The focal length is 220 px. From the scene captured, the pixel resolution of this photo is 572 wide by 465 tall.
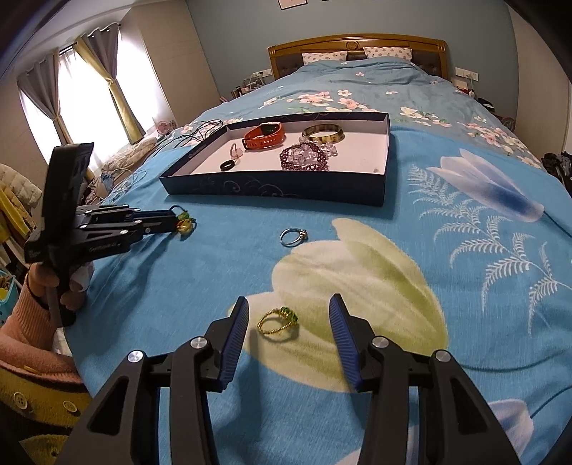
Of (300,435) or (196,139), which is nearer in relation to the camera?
(300,435)

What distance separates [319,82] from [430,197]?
1096mm

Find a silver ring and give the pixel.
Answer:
(294, 237)

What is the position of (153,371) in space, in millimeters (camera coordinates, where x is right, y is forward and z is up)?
(-50, 62, -47)

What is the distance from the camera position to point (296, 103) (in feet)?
1.949

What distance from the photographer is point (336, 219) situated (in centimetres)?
17.7

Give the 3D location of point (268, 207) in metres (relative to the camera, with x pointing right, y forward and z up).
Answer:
(-0.018, 0.208, 0.039)

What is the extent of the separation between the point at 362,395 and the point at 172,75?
9.594ft

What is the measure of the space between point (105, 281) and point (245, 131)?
33.8cm

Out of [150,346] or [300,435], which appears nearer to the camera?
[300,435]

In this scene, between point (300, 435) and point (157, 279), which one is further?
point (157, 279)

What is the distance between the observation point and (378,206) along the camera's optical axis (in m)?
0.175

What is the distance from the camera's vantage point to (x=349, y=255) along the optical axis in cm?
15.0

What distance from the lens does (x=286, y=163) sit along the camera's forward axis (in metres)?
0.253

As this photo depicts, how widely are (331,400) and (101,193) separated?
2.267 m

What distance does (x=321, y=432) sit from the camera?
0.080 m

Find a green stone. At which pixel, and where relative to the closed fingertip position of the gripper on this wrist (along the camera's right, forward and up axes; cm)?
[279, 322], offset (-0.6, 0.0, -0.9)

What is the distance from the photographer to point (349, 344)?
0.264 ft

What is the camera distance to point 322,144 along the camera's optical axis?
0.852 feet

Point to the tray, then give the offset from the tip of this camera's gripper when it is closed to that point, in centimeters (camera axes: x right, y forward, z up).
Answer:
[272,188], offset (-1.6, 7.9, 9.4)
